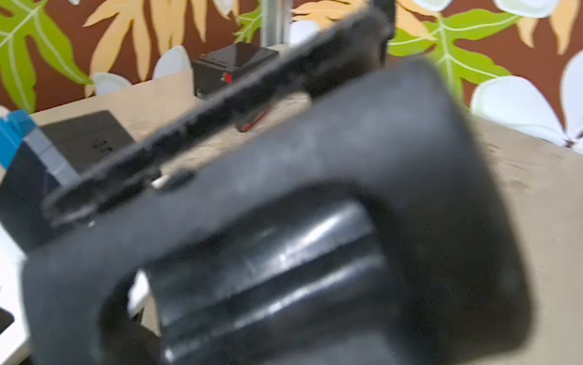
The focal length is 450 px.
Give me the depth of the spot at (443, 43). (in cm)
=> Looks like 62.2 centimeters.
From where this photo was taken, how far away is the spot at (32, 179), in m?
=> 0.098 meters from the camera.
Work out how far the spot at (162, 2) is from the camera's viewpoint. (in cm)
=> That's 64.6 centimeters.
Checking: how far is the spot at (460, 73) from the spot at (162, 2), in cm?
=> About 42.7 centimeters.
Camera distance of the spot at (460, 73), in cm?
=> That's 62.1 centimeters.
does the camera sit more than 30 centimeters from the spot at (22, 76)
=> yes
